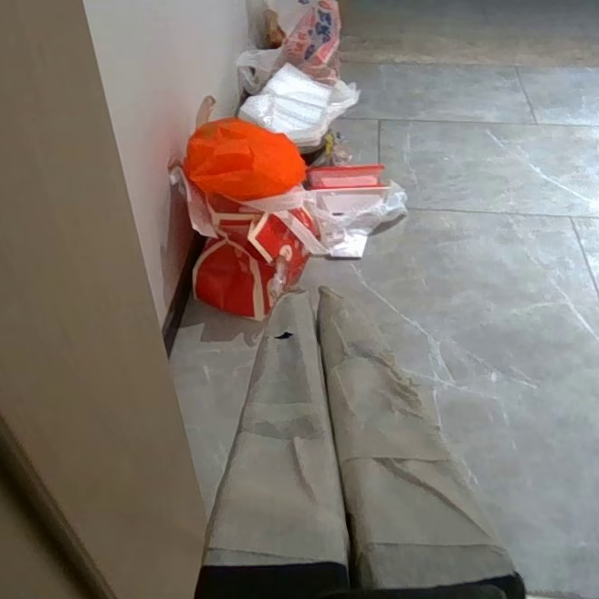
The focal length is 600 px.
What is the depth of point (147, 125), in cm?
88.0
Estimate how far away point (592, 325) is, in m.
1.04
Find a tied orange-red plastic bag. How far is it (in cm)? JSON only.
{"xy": [243, 161], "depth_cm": 89.4}
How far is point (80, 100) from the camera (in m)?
0.30
